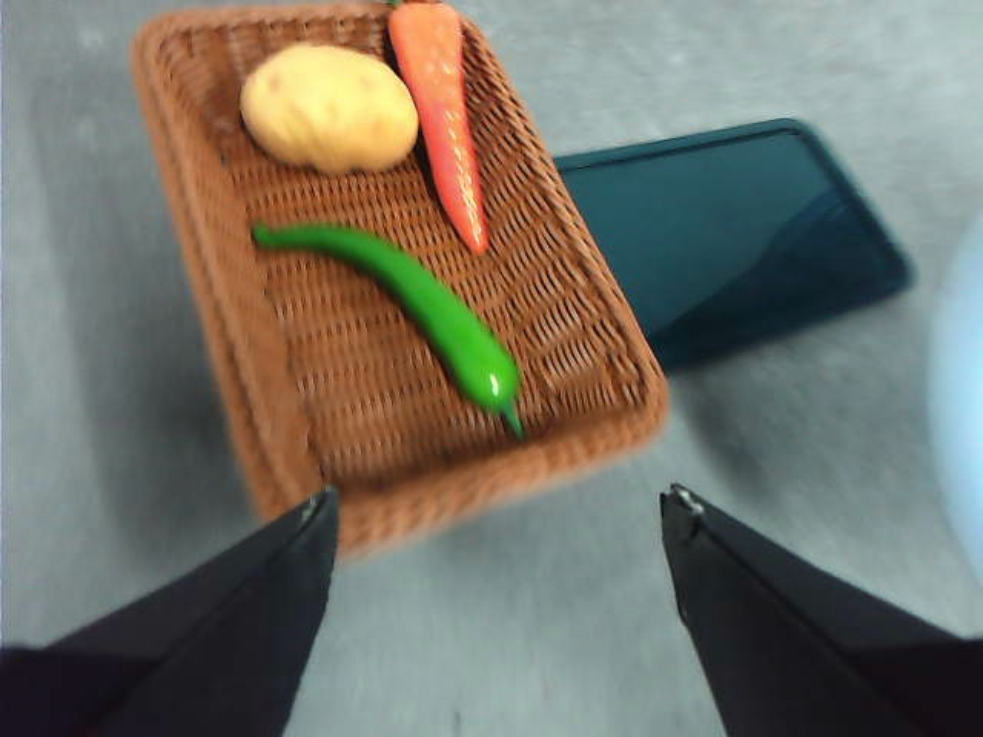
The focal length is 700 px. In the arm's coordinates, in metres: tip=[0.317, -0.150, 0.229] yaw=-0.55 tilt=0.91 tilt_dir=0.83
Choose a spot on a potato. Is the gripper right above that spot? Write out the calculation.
Potato: at (330, 105)
Going straight down, the gripper lands at: (389, 668)
Error right in the picture ≈ -0.058 m
Error up in the picture ≈ 0.258 m
Picture right, in the arm's axes = (cos(yaw), sin(yaw)) = (cos(-0.55), sin(-0.55)) = (0.853, -0.523)
Picture up, in the arm's axes = (-sin(yaw), cos(yaw)) = (0.523, 0.853)
Move = error right × picture right + error up × picture up = -0.058 × (0.853, -0.523) + 0.258 × (0.523, 0.853) = (0.085, 0.250) m
New position = tip + move = (0.317, -0.150) + (0.085, 0.250) = (0.402, 0.100) m
Length of the move = √(0.085² + 0.250²) = 0.264 m
Lined up (within 0.02 m)? 0.264 ≥ 0.02, so no
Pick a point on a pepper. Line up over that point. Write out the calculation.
Pepper: at (435, 312)
Going straight down, the gripper lands at: (389, 668)
Error right in the picture ≈ 0.005 m
Error up in the picture ≈ 0.158 m
Picture right, in the arm's axes = (cos(yaw), sin(yaw)) = (cos(-0.55), sin(-0.55)) = (0.853, -0.523)
Picture up, in the arm's axes = (-sin(yaw), cos(yaw)) = (0.523, 0.853)
Move = error right × picture right + error up × picture up = 0.005 × (0.853, -0.523) + 0.158 × (0.523, 0.853) = (0.087, 0.132) m
New position = tip + move = (0.317, -0.150) + (0.087, 0.132) = (0.404, -0.018) m
Length of the move = √(0.087² + 0.132²) = 0.158 m
Already lined up (within 0.02 m)? 0.158 ≥ 0.02, so no
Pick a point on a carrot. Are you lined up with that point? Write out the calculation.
Carrot: at (447, 108)
Going straight down, the gripper lands at: (389, 668)
Error right in the picture ≈ 0.003 m
Error up in the picture ≈ 0.280 m
Picture right, in the arm's axes = (cos(yaw), sin(yaw)) = (cos(-0.55), sin(-0.55)) = (0.853, -0.523)
Picture up, in the arm's axes = (-sin(yaw), cos(yaw)) = (0.523, 0.853)
Move = error right × picture right + error up × picture up = 0.003 × (0.853, -0.523) + 0.280 × (0.523, 0.853) = (0.149, 0.237) m
New position = tip + move = (0.317, -0.150) + (0.149, 0.237) = (0.466, 0.087) m
Length of the move = √(0.149² + 0.237²) = 0.280 m
Lined up (within 0.02 m)? 0.280 ≥ 0.02, so no
